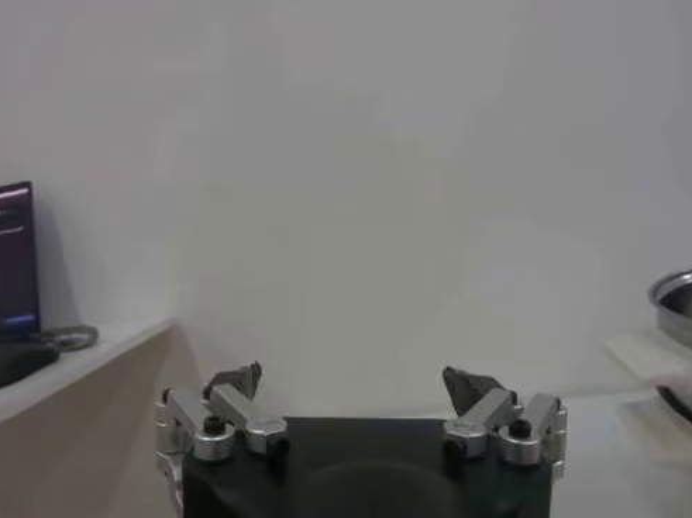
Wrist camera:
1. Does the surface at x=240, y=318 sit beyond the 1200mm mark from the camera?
No
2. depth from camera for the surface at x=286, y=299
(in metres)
0.734m
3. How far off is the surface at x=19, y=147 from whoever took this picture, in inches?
30.6in
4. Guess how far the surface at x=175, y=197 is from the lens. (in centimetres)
74.3cm
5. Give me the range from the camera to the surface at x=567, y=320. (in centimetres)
67.4cm
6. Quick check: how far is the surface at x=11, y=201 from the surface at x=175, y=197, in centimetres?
28.5cm
